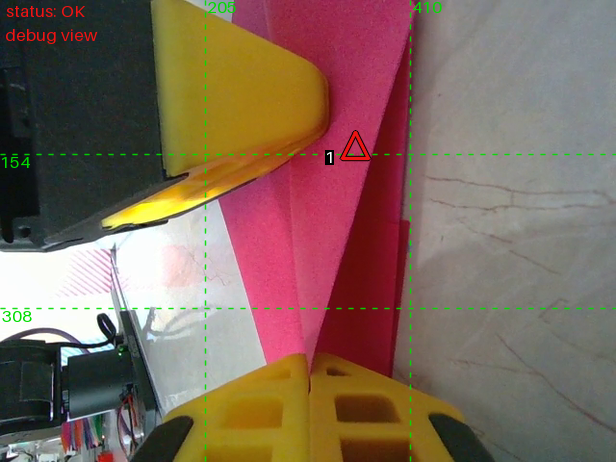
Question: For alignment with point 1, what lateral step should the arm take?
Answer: Right by 1cm.

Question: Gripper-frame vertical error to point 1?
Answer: Up by 5cm.

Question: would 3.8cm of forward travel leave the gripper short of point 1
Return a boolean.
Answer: False

